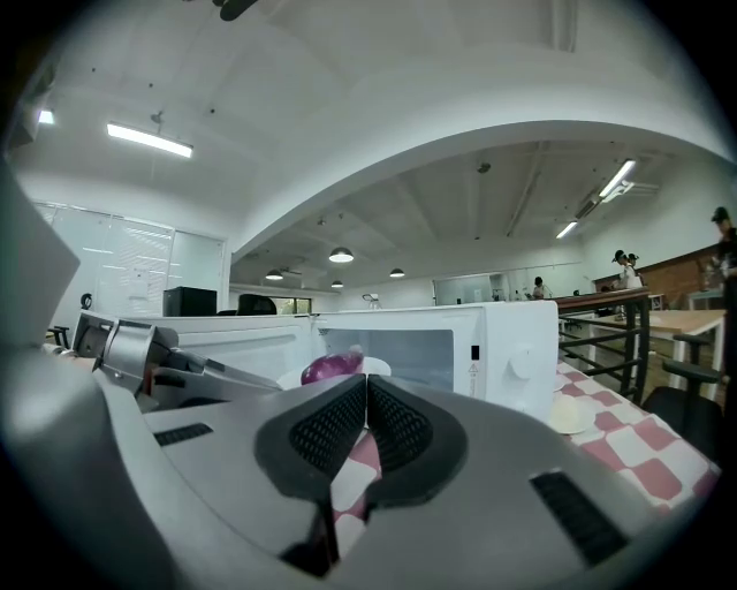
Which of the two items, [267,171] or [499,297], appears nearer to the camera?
[267,171]

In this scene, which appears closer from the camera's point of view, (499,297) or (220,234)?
(220,234)

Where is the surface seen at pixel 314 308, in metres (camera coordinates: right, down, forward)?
(-1.829, 0.497, 5.508)

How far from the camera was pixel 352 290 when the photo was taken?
563.7cm

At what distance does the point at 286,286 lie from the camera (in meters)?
5.376

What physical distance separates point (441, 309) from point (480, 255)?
17.128 ft

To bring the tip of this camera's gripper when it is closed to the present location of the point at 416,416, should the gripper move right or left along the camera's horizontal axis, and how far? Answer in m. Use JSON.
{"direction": "right", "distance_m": 0.027}

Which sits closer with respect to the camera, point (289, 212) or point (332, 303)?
point (289, 212)

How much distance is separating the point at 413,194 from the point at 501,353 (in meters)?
3.393

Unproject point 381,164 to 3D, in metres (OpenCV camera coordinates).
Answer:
(0.085, -1.028, 1.203)

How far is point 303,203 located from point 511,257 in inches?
202.59

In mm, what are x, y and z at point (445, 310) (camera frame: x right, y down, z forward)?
(113, 27, 254)

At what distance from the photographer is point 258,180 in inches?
94.53

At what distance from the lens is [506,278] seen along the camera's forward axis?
13.856 ft

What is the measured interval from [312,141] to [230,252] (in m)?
2.324

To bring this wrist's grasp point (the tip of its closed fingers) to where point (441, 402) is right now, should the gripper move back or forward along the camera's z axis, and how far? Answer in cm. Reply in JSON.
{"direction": "back", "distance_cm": 3.6}

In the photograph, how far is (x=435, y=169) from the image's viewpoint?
232.5 cm

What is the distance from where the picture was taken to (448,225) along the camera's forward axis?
383.9 centimetres

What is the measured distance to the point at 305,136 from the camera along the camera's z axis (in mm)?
1795

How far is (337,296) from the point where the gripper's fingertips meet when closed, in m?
5.636

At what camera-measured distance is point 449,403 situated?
69 mm

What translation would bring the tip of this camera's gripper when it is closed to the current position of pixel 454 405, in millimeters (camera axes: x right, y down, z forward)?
(45, -2, -39)

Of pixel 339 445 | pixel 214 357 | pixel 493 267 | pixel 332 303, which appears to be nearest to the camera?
pixel 339 445

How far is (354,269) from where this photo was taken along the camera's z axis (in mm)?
5660

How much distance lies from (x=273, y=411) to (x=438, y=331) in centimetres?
27.7

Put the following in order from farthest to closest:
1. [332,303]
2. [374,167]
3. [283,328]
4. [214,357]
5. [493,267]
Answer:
[332,303], [493,267], [374,167], [283,328], [214,357]

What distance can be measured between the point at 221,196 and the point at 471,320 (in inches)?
159.12
